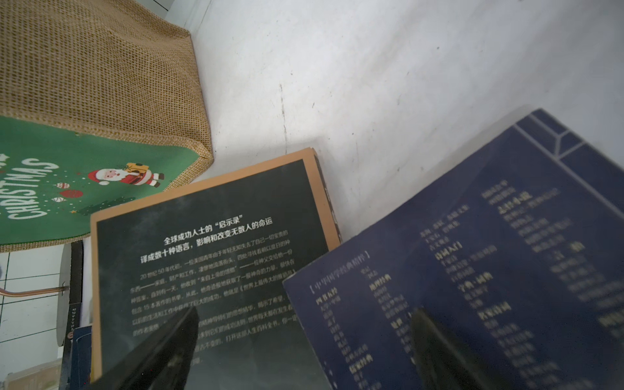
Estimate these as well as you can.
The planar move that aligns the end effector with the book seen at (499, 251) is 7 cm to the right and 4 cm up.
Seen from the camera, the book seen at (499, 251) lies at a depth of 8 cm.
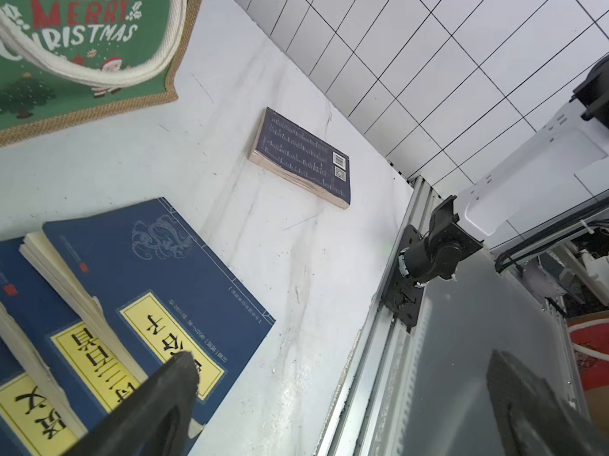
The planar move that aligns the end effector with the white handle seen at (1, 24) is 19 cm to the left and 9 cm up.
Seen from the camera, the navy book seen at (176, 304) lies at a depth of 26 cm.
